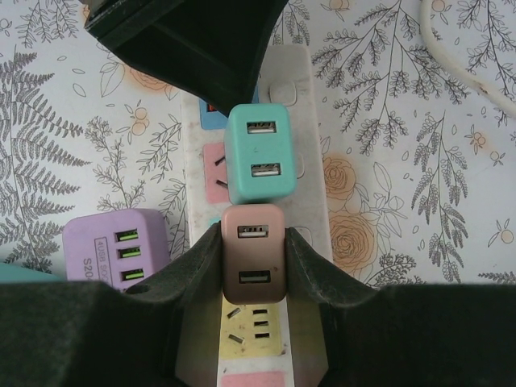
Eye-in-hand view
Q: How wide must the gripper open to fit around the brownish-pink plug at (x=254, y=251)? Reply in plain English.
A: The real width of the brownish-pink plug at (x=254, y=251) is roughly 0.8 in.
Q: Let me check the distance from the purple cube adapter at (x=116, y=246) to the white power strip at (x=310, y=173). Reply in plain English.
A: The estimated distance from the white power strip at (x=310, y=173) to the purple cube adapter at (x=116, y=246) is 4.5 in.
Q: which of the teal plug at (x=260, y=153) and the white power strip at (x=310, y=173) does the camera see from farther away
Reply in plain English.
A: Of the teal plug at (x=260, y=153) and the white power strip at (x=310, y=173), the more distant from the viewpoint is the white power strip.
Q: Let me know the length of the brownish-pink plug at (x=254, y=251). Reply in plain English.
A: Lengthwise, the brownish-pink plug at (x=254, y=251) comes in at around 1.5 in.
